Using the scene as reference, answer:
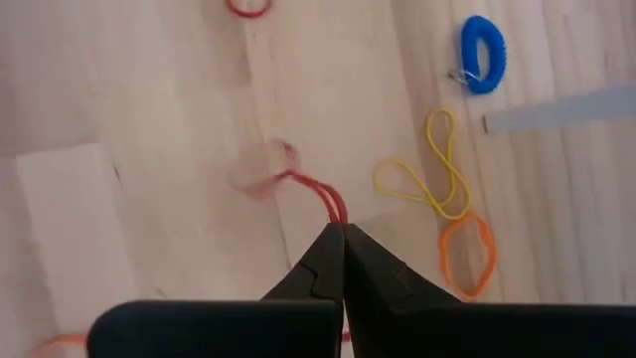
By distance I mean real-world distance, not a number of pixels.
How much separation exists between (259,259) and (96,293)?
0.309ft

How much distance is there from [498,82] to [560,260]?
16.6 centimetres

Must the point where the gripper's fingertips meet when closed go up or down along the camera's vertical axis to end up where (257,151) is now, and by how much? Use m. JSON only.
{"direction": "up", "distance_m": 0.037}

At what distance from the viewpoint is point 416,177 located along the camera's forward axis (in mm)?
237

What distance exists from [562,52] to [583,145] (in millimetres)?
84

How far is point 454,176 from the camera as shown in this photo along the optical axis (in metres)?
0.246

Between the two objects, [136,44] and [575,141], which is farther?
[575,141]

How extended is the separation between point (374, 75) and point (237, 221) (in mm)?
138

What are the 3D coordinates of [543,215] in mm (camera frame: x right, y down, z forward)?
(195, 29, 272)

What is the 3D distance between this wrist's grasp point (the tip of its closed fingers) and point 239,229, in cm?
11.2

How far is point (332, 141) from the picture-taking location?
0.220m

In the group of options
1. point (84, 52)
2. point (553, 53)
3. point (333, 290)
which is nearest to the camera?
point (333, 290)

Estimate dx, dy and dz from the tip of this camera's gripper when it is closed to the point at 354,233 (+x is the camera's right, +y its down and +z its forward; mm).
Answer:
(1, -3, -13)

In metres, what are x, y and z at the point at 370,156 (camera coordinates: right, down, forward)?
(0.039, -0.017, 0.227)

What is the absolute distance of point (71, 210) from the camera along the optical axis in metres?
0.179

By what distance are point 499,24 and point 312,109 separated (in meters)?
0.175

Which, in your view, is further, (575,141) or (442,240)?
(575,141)

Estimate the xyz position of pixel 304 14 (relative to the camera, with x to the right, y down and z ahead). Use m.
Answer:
(-0.007, -0.111, 0.213)

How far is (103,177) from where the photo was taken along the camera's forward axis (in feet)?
0.600

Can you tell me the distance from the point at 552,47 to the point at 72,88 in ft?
1.172

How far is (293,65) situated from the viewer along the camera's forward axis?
0.212m

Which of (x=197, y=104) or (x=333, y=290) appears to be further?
(x=197, y=104)

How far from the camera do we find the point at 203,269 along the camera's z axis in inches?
7.80

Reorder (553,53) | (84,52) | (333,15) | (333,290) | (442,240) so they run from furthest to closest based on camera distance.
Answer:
(553,53), (442,240), (333,15), (84,52), (333,290)

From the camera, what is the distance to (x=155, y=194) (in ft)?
0.625

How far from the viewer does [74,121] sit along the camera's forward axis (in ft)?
0.586

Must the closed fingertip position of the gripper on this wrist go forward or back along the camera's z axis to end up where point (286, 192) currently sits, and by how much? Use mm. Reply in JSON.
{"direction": "forward", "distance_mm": 103}
